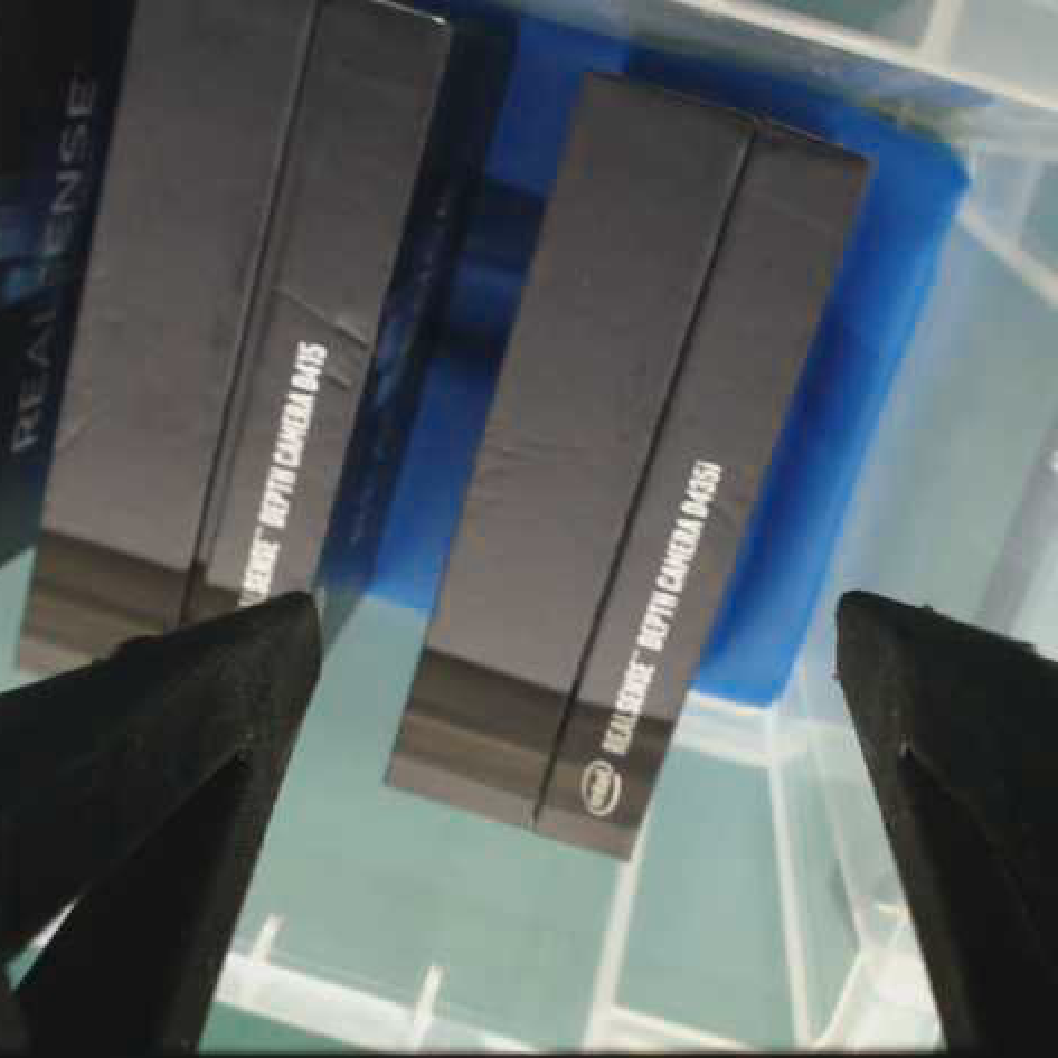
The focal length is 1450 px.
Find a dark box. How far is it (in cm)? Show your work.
Pixel: (799, 191)
Edges: (583, 844), (817, 142)
Size in pixels = √((817 − 583)² + (844 − 142)²) = 740 px
Actual size ≈ 14.3 cm
Depth = focal length × actual size / size in pixels = 1450 × 14.3 / 740 = 28.0 cm
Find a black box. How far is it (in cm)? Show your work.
Pixel: (649, 173)
Edges: (454, 805), (671, 97)
Size in pixels = √((671 − 454)² + (805 − 97)²) = 741 px
Actual size ≈ 14.3 cm
Depth = focal length × actual size / size in pixels = 1450 × 14.3 / 741 = 28.0 cm
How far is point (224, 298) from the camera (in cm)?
27.1
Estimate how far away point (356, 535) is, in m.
0.331
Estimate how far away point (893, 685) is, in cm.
14.3
